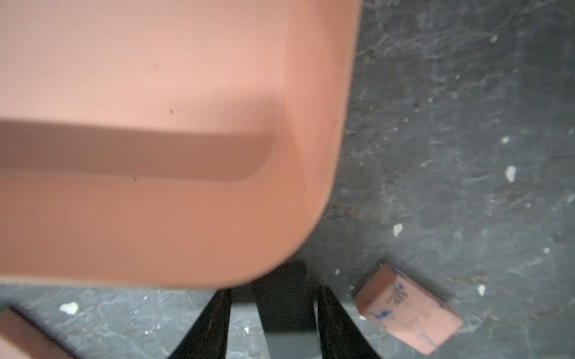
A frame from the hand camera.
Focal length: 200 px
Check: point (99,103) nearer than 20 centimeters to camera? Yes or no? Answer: Yes.
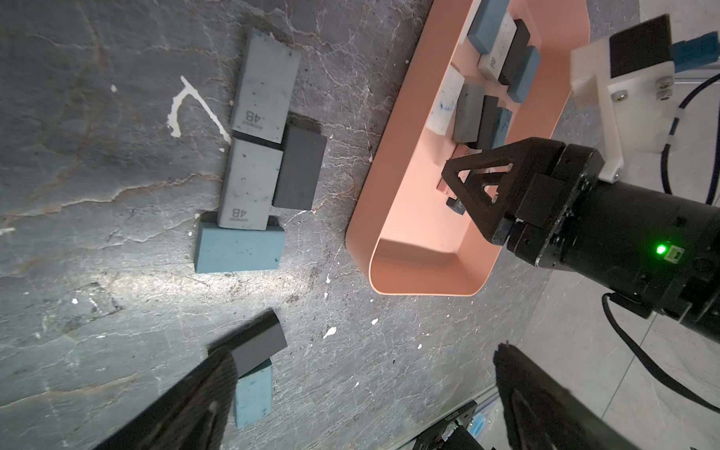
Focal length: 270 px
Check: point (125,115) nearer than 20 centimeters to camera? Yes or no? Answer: Yes.
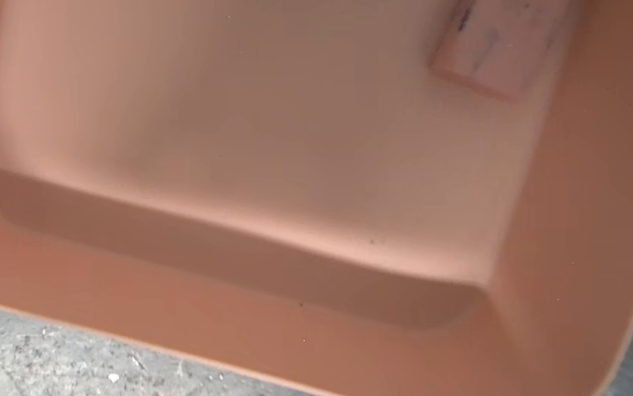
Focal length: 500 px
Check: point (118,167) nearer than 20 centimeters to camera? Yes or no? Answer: Yes.
